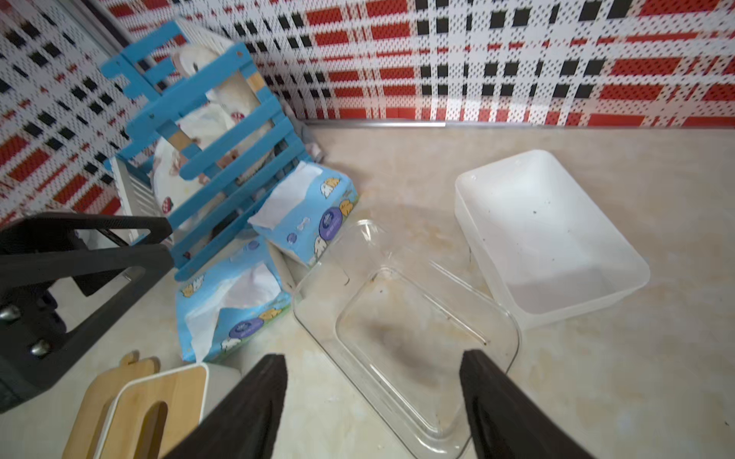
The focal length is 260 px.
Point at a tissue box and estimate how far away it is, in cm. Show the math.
Position in the image: (302, 235)
Endpoints: (278, 247), (336, 171)
Size in pixels = √((336 - 278)² + (247 - 171)²) = 96 px
Real size ≈ 13.8 cm
Distance = focal length × real size / size in pixels = 260 × 13.8 / 96 = 37.4 cm
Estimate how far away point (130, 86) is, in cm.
48.4
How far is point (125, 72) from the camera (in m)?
0.467
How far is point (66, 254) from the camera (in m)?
0.135
